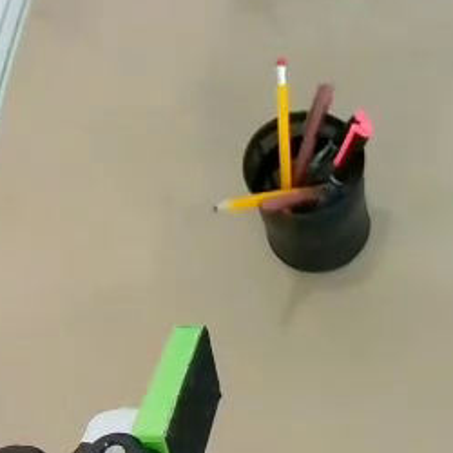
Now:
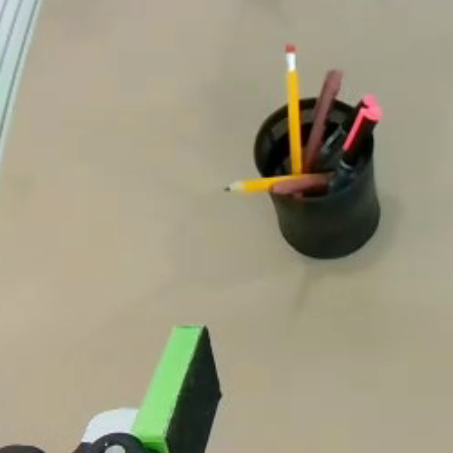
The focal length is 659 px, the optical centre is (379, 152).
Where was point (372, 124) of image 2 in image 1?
[363, 140]
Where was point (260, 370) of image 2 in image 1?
[248, 384]
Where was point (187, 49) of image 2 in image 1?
[177, 53]
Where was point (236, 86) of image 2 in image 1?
[227, 92]
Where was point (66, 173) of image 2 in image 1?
[53, 178]
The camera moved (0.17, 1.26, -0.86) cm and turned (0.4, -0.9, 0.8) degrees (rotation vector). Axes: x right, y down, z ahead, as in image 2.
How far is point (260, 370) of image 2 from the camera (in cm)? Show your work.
Match in image 1: (248, 384)
Lens distortion: too large to triangulate
Depth ≈ 45.7 cm
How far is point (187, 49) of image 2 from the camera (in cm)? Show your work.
Match in image 1: (177, 53)
Lens distortion: too large to triangulate
Depth ≈ 62.9 cm
